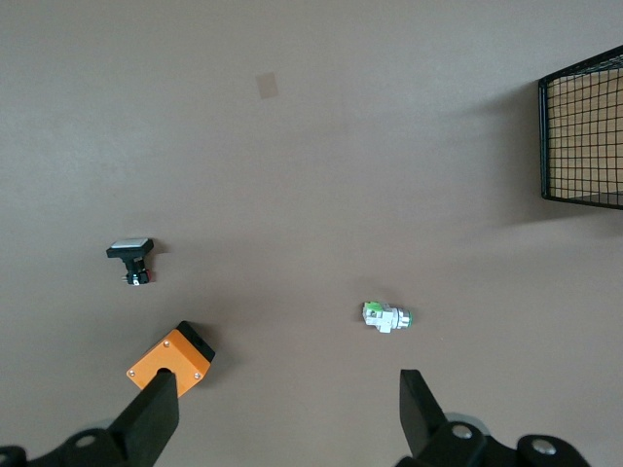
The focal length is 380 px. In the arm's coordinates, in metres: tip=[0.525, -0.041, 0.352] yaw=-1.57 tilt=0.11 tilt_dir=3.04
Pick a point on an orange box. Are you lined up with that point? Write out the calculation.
Orange box: at (172, 355)
Spot straight below the gripper: (309, 232)
Error right in the picture ≈ -0.179 m
Error up in the picture ≈ -0.147 m
Picture right, in the arm's axes = (cos(yaw), sin(yaw)) = (cos(-1.57), sin(-1.57)) = (0.001, -1.000)
Picture up, in the arm's axes = (-sin(yaw), cos(yaw)) = (1.000, 0.001)
Move = error right * picture right + error up * picture up = -0.179 * (0.001, -1.000) + (-0.147) * (1.000, 0.001) = (-0.147, 0.179) m
Goal = tip + move = (0.525, -0.041) + (-0.147, 0.179) = (0.378, 0.138) m
Distance to move = sqrt((-0.147)^2 + 0.179^2) = 0.232 m
Lined up (within 0.02 m)? 0.232 >= 0.02, so no
